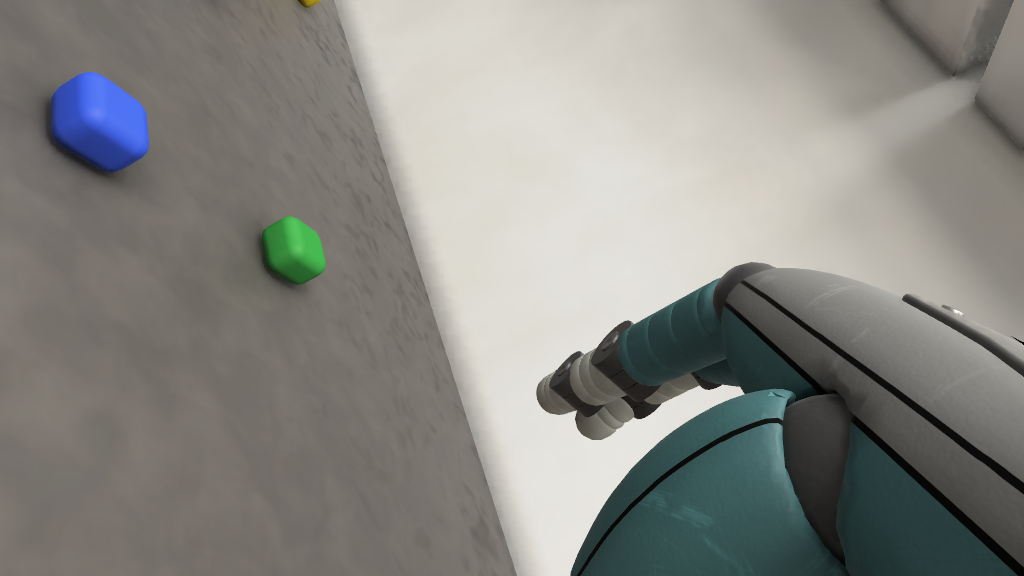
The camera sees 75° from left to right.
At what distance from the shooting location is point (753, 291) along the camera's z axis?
0.340 ft

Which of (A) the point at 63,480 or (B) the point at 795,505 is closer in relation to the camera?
(B) the point at 795,505

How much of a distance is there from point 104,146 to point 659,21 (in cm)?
87.6

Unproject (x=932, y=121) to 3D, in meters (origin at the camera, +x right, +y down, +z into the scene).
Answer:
(0.536, -0.212, 0.854)

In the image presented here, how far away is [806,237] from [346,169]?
615mm

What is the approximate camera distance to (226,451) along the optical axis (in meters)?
0.43

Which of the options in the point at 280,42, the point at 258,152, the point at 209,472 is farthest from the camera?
the point at 280,42

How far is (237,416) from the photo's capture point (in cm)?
45.8

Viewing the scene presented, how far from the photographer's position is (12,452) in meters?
0.30

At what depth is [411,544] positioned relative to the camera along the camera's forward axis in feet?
1.97

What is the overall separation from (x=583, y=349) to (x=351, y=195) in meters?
0.37

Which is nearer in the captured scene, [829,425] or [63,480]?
[829,425]

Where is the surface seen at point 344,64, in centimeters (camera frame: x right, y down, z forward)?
(-29.5, -39.4, 118.1)

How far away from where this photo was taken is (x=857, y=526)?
63 millimetres

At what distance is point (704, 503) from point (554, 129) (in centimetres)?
102.3

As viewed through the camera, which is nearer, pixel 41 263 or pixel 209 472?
pixel 41 263

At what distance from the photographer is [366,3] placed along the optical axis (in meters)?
1.34

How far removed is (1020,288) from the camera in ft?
2.46

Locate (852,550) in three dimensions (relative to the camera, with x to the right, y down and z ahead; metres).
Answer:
(0.032, 0.025, 0.064)

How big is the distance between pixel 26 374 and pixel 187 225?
204 millimetres

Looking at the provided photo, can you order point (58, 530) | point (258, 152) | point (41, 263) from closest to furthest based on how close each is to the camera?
point (58, 530) < point (41, 263) < point (258, 152)

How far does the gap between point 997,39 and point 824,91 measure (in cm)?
19.7

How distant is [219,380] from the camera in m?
0.46
